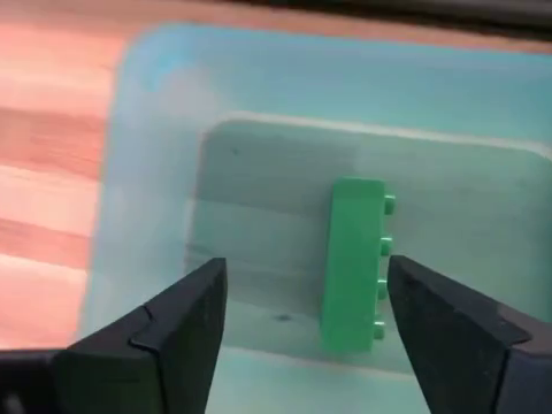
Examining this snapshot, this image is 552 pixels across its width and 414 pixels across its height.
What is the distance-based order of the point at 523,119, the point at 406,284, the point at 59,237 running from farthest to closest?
1. the point at 59,237
2. the point at 523,119
3. the point at 406,284

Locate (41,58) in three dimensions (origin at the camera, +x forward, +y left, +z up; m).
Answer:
(0.193, 0.122, 0.078)

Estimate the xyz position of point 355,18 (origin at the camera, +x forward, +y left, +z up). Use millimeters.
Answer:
(180, -39, 91)

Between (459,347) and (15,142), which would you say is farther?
(15,142)

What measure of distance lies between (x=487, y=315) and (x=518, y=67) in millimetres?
118

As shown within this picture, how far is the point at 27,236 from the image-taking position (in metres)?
0.19

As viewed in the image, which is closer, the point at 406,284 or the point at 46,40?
the point at 406,284

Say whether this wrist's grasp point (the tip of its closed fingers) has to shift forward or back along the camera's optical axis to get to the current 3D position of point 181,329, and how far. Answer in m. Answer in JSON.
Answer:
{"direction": "back", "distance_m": 0.041}

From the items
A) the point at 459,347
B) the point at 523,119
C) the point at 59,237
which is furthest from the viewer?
the point at 59,237

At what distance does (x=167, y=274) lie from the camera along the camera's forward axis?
0.590 feet

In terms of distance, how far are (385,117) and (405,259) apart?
0.294 feet

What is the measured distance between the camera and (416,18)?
0.579 ft

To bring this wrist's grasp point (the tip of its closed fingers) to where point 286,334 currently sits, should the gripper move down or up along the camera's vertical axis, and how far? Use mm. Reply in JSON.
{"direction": "down", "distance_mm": 40}

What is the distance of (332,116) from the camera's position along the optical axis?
176mm

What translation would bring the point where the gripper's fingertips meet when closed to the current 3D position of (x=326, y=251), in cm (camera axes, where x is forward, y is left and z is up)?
(5.0, -1.1, 0.0)

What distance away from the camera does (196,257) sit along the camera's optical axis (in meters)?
0.18

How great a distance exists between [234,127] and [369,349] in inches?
4.60

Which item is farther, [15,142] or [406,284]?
[15,142]

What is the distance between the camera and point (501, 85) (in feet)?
0.50

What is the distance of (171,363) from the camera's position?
6.4 centimetres

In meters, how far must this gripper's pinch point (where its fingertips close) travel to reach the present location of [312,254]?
0.07

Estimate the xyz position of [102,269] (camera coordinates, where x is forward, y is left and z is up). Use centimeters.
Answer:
(18.3, 8.5, -3.1)

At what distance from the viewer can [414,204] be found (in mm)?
172

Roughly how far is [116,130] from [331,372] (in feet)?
0.51

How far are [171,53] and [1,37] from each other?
98mm

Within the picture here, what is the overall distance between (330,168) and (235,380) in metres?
0.11

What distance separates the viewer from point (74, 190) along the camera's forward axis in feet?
0.61
